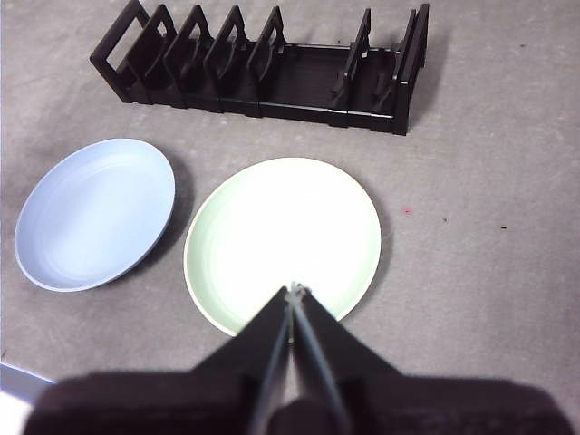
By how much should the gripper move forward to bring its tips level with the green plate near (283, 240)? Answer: 278 mm
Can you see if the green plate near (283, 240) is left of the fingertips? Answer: Yep
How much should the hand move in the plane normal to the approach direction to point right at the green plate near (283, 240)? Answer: 14 mm left, then 108 mm down
